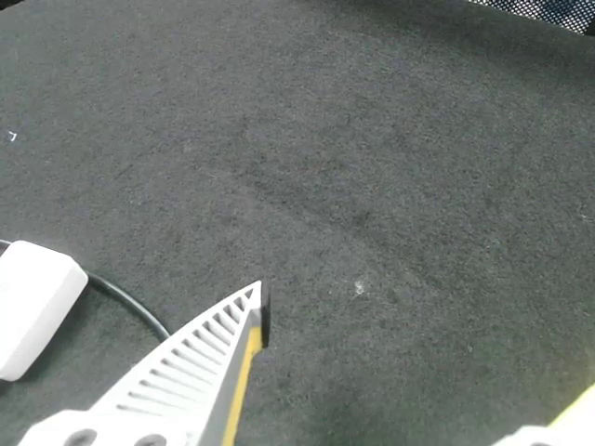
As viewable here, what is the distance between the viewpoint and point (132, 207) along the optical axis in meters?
0.21

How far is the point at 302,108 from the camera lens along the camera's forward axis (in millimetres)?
257

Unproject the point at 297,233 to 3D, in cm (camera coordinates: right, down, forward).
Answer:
(0.5, 0.7, 20.3)

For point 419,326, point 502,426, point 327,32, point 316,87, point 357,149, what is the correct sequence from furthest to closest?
point 327,32, point 316,87, point 357,149, point 419,326, point 502,426

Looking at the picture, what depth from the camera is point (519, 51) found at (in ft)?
0.96

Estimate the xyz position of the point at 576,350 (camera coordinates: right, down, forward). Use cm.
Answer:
(11.7, 5.3, 17.0)

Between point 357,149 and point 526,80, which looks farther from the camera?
point 526,80

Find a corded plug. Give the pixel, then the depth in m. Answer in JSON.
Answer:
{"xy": [29, 308], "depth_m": 0.162}

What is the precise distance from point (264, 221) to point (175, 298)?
2.18 inches

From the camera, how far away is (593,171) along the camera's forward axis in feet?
0.75

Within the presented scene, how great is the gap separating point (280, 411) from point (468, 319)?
86mm

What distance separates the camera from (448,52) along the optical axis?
29.1 centimetres

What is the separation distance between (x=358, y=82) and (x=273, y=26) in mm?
86

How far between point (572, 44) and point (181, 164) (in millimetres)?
284

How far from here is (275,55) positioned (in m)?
0.29

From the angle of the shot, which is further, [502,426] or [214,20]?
[214,20]

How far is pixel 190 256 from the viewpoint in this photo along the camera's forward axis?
0.20 m

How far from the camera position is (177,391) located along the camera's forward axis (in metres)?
0.09
